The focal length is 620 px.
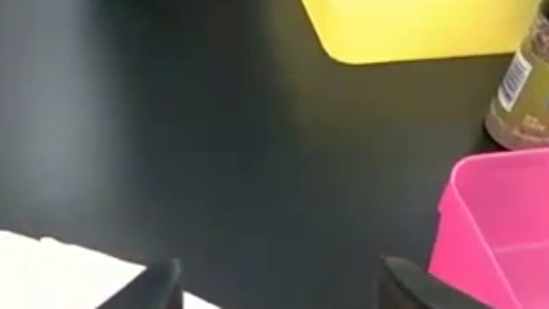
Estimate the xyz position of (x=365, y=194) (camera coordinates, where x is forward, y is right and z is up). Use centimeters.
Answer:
(34.6, 5.0, -2.2)

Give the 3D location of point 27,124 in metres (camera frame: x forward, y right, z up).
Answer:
(0.356, -0.146, 0.018)

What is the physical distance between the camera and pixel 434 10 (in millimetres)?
401

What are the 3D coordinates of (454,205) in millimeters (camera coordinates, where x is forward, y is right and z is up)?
(265, 76, -22)

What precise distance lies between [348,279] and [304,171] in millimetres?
73

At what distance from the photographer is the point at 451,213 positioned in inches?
10.58

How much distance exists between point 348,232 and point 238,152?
3.14 inches

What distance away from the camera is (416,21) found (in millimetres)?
405

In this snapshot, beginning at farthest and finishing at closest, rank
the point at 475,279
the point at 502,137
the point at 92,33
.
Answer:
1. the point at 92,33
2. the point at 502,137
3. the point at 475,279

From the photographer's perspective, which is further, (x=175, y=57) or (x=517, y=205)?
(x=175, y=57)

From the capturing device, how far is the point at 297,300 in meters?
0.293

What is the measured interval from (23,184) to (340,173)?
0.574ft

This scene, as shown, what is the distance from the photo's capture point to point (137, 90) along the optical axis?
38.6cm

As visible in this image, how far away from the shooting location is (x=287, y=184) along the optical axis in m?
0.344

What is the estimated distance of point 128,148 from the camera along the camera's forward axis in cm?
35.0

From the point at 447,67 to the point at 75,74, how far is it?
0.251m

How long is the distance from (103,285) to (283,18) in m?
0.260

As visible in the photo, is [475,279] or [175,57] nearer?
[475,279]

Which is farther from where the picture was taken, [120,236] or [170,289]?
[120,236]

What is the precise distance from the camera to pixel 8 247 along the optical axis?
281 millimetres

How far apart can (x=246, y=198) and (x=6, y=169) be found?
0.132m

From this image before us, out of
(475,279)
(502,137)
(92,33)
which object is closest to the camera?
(475,279)

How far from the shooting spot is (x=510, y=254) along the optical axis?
0.324 metres
